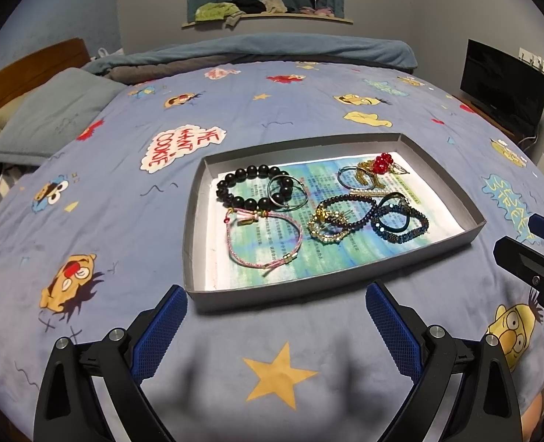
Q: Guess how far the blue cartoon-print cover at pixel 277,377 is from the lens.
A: Looks like 13.4 cm.
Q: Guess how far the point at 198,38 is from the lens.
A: Looks like 153.8 cm.
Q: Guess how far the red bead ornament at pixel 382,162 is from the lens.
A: Looks like 28.2 cm.
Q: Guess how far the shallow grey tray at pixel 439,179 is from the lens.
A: Looks like 23.0 cm.
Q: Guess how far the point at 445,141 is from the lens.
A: Looks like 34.7 cm.
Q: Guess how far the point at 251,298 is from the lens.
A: Looks like 15.8 cm.
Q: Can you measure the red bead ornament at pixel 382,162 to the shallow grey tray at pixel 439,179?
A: approx 8.5 cm
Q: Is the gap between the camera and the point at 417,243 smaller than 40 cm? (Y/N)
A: Y
